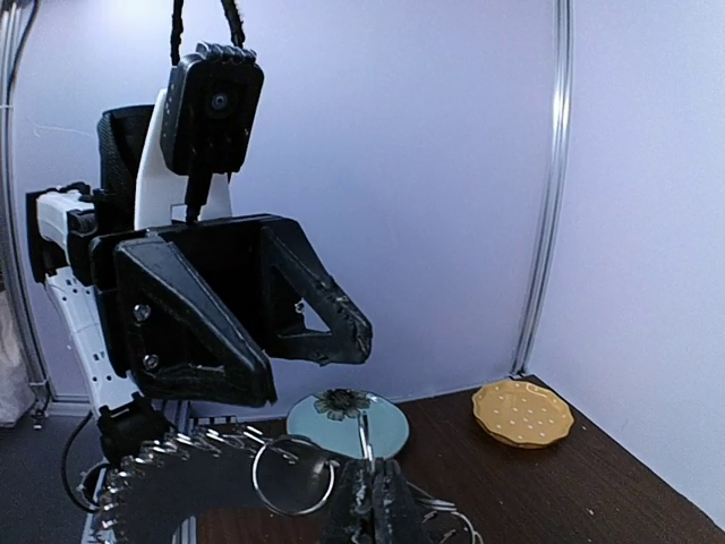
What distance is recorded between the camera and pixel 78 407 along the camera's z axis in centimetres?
52.8

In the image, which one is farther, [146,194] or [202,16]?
[202,16]

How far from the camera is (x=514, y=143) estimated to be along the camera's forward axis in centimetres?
68.7

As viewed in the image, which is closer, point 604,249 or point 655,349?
point 655,349

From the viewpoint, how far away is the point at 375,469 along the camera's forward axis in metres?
0.084

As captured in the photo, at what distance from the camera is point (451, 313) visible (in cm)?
75.4

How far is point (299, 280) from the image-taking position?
14.5 cm

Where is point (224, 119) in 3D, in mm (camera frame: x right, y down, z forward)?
(-57, -59, 138)

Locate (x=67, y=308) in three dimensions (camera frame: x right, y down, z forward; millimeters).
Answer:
(-360, 48, 363)

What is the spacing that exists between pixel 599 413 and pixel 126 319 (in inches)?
30.59

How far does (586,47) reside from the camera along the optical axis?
23.63 inches

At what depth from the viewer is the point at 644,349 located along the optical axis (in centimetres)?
53.5

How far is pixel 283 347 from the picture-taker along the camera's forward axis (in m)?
0.165

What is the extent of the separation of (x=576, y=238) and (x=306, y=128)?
0.554 meters

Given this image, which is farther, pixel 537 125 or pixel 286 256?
pixel 537 125

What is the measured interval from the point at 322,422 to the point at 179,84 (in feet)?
1.911

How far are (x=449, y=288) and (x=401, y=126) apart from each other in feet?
1.047
